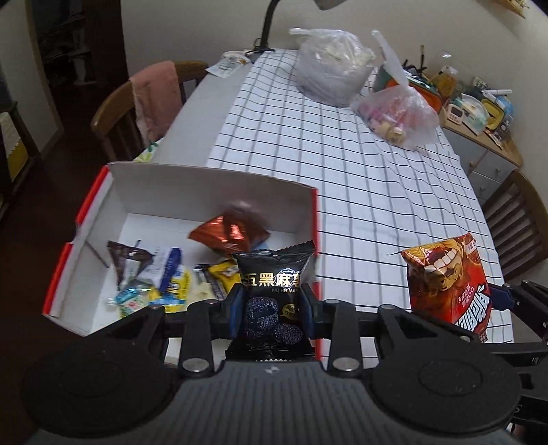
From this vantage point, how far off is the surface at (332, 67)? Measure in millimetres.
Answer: Around 544 millimetres.
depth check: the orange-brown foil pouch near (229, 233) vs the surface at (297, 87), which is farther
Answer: The surface at (297, 87) is further away.
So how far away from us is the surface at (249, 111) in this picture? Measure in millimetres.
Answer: I'd say 552 millimetres.
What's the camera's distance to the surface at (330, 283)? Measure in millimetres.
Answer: The surface at (330, 283) sits about 355 millimetres away.
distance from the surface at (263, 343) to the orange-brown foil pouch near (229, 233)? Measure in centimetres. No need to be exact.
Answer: Looks like 19 centimetres.
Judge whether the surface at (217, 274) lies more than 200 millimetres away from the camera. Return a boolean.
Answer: True
